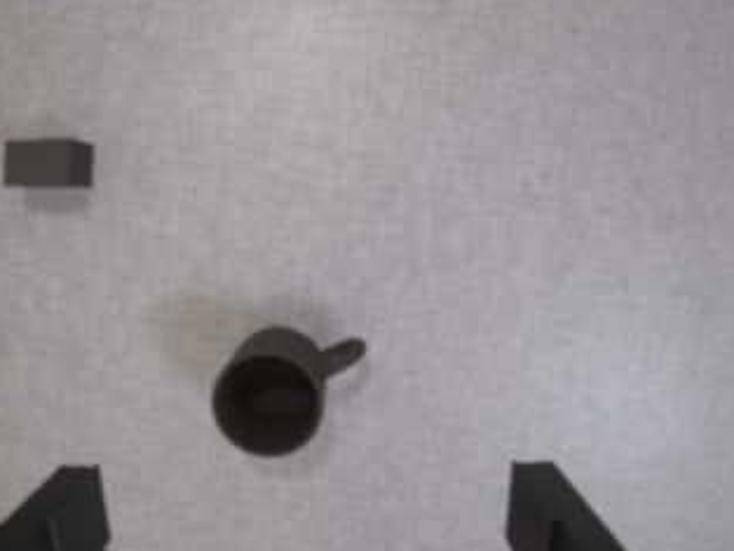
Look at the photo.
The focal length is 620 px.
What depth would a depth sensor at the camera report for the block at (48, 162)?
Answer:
40.4cm
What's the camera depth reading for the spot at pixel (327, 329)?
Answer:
47.3cm
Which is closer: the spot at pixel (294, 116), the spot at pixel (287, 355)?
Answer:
the spot at pixel (287, 355)
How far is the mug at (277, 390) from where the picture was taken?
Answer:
47.2cm
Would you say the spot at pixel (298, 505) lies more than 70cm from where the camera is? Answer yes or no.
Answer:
no
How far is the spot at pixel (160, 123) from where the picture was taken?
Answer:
45.1cm
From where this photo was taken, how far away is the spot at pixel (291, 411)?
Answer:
47.4cm
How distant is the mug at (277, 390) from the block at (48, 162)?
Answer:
24.7cm
